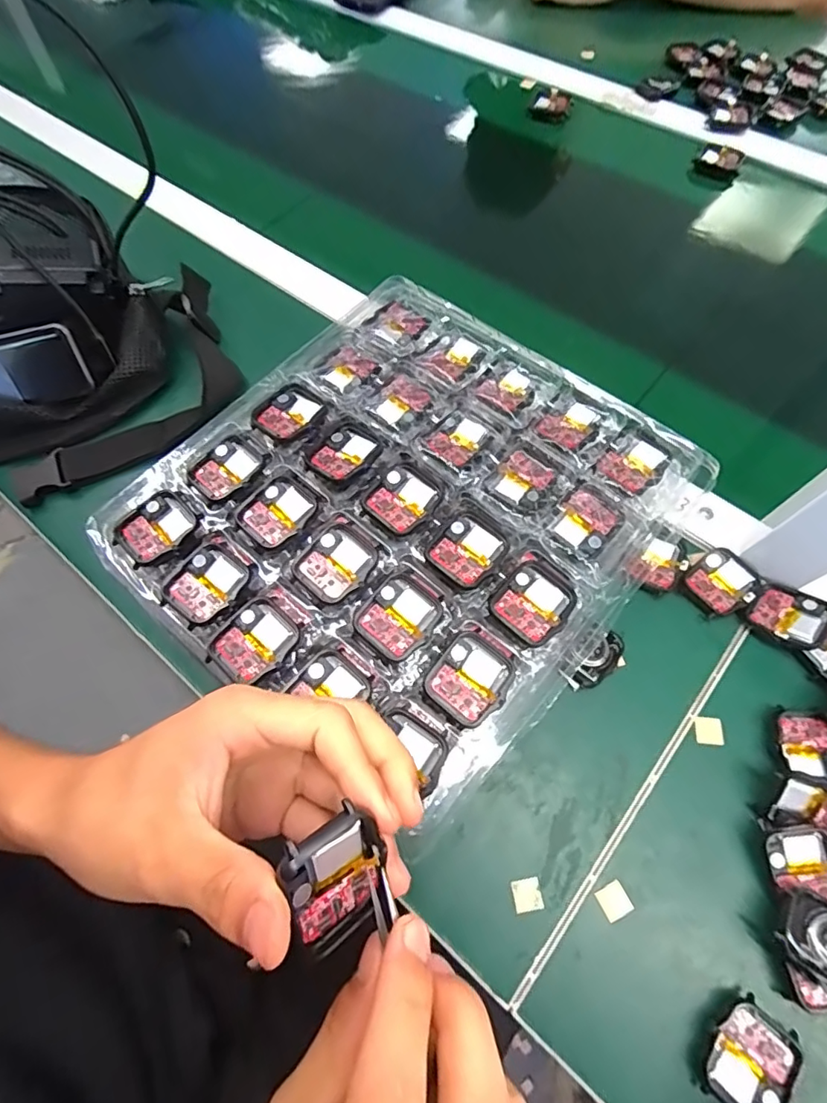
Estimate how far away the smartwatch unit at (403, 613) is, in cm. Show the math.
Edge pixels: (423, 589), (373, 648)
Physical size ≈ 4.2 cm
Size in the image = √((423 − 373)² + (648 − 589)²) = 77 px
Focal length ≈ 520 px
Depth = focal length × physical size / size in the image = 520 × 4.2 / 77 = 28.4 cm
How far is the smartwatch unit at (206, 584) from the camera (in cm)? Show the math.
Edge pixels: (234, 556), (181, 616)
Physical size ≈ 4.6 cm
Size in the image = √((234 − 181)² + (616 − 556)²) = 80 px
Depth = focal length × physical size / size in the image = 520 × 4.6 / 80 = 29.9 cm
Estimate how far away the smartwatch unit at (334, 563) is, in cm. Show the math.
Edge pixels: (306, 590), (361, 535)
Physical size ≈ 4.5 cm
Size in the image = √((361 − 306)² + (590 − 535)²) = 78 px
Depth = focal length × physical size / size in the image = 520 × 4.5 / 78 = 30.0 cm
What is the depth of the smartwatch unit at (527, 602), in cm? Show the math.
Edge pixels: (559, 575), (508, 631)
Physical size ≈ 4.3 cm
Size in the image = √((559 − 508)² + (631 − 575)²) = 76 px
Depth = focal length × physical size / size in the image = 520 × 4.3 / 76 = 29.4 cm
